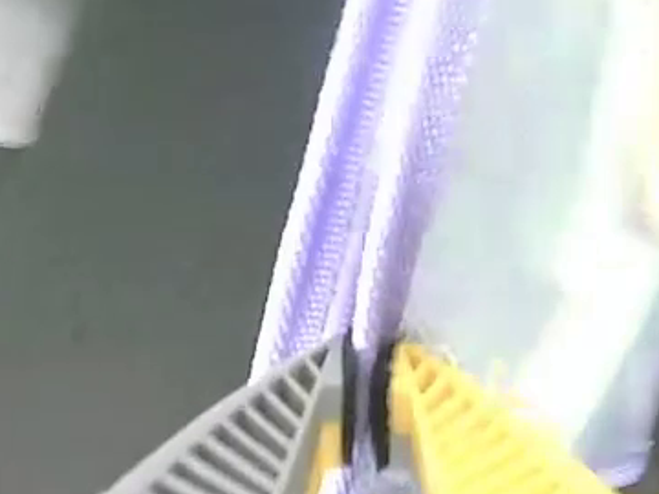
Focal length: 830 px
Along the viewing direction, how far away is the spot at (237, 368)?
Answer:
Its depth is about 0.383 metres.
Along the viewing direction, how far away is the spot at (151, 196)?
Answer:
Its depth is about 0.428 metres.
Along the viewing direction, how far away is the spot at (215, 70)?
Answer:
Its depth is about 0.403 metres.
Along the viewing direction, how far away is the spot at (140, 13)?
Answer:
Its depth is about 0.442 metres.
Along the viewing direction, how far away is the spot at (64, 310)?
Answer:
Its depth is about 0.471 metres.
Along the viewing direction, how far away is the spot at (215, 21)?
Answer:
Its depth is about 0.404 metres.
